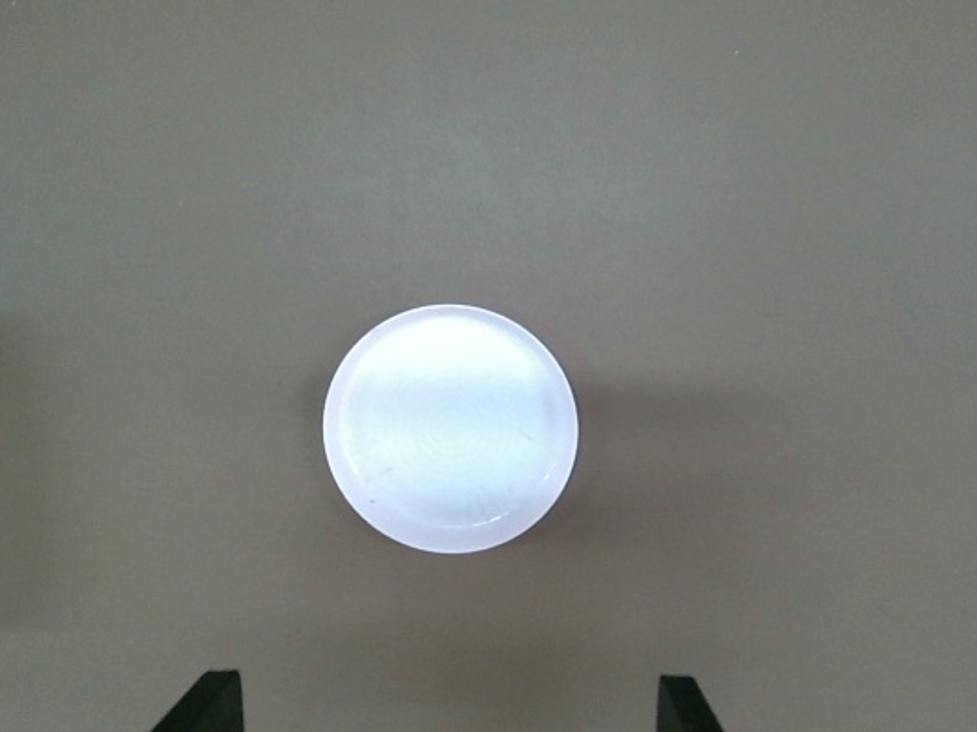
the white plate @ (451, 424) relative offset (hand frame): left 2.4 cm; up 2.6 cm; forward 36.8 cm
